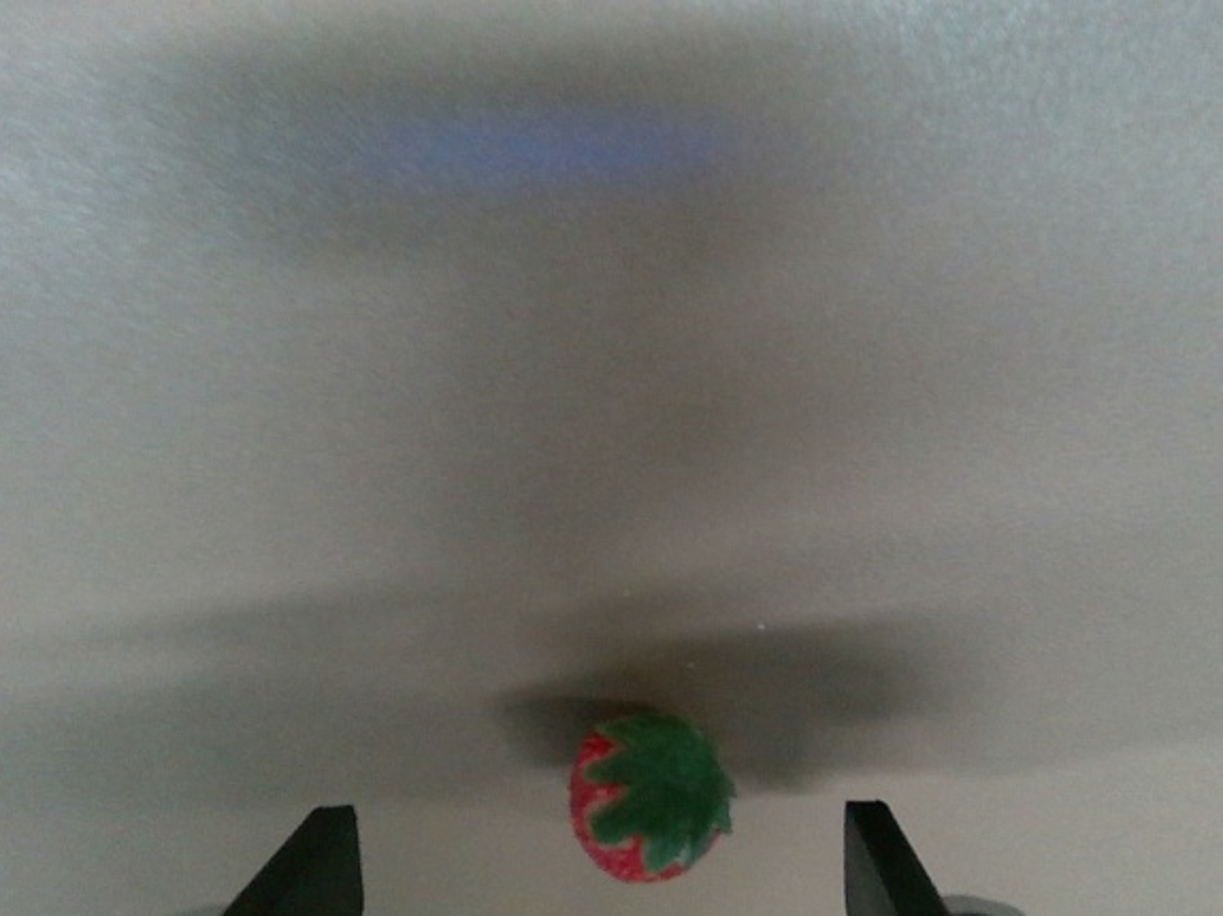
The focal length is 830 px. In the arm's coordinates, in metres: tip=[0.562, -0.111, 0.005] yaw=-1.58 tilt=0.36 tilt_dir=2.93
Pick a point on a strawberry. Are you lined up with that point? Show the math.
Strawberry: pixel (655, 793)
Where the gripper would land: (603, 814)
Gap right in the picture ≈ 0.010 m
Gap up in the picture ≈ 0.010 m
Picture right, in the arm's axes = (cos(yaw), sin(yaw)) = (cos(-1.58), sin(-1.58)) = (-0.009, -1.000)
Picture up, in the arm's axes = (-sin(yaw), cos(yaw)) = (1.000, -0.009)
Move = gap right × picture right + gap up × picture up = 0.010 × (-0.009, -1.000) + 0.010 × (1.000, -0.009) = (0.010, -0.010) m
New position = tip + move = (0.562, -0.111) + (0.010, -0.010) = (0.572, -0.121) m
Distance to move = √(0.010² + (-0.010)²) = 0.014 m
Lined up (within 0.02 m)? 0.014 < 0.02, so yes
